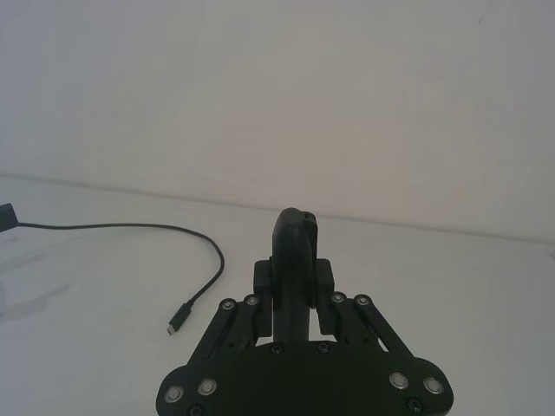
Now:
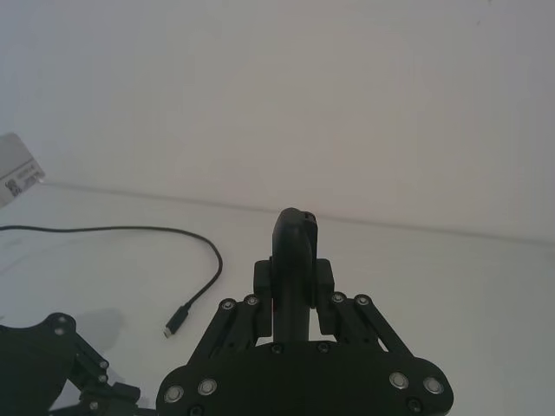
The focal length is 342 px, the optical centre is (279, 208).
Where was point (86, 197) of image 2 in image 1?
[86, 194]
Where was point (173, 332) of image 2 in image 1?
[176, 329]
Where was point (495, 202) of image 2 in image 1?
[496, 202]
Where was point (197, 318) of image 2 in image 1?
[199, 316]
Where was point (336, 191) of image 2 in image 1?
[337, 189]
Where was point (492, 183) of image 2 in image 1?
[493, 182]
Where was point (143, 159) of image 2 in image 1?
[144, 156]
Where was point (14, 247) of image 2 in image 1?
[14, 244]
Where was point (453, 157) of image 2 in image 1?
[454, 156]
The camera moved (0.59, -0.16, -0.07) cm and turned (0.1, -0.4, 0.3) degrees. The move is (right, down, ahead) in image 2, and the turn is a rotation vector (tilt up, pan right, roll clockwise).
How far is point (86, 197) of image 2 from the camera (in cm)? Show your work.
In image 1: (86, 194)
Lens distortion: small
Without the rotation = (86, 194) rotated by (-0.1, 0.4, -0.3) degrees = (89, 196)
Shift in x = 89 - 86 = 3 px, too small to triangulate
Depth by eye: about 59.7 cm
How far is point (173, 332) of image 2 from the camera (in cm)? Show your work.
In image 1: (176, 329)
Lens distortion: small
Without the rotation = (176, 329) rotated by (-0.1, 0.4, -0.3) degrees = (179, 330)
Shift in x = 179 - 173 = 6 px, too small to triangulate
Depth by eye: about 31.1 cm
